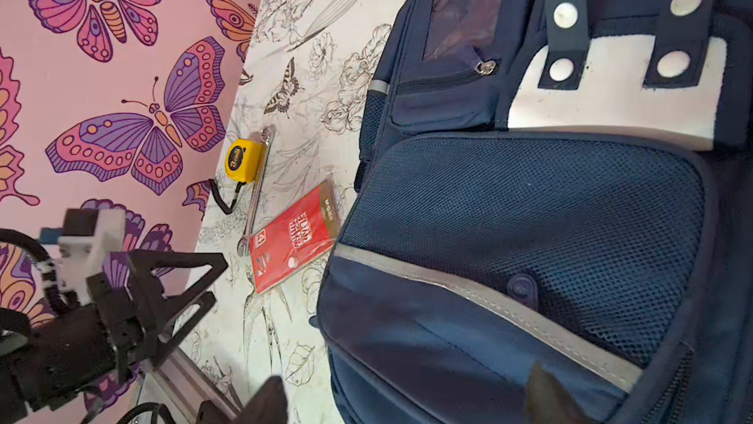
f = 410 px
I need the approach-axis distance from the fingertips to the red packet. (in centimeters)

Around 35.1 centimetres to go.

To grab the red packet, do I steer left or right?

I'm going with left.

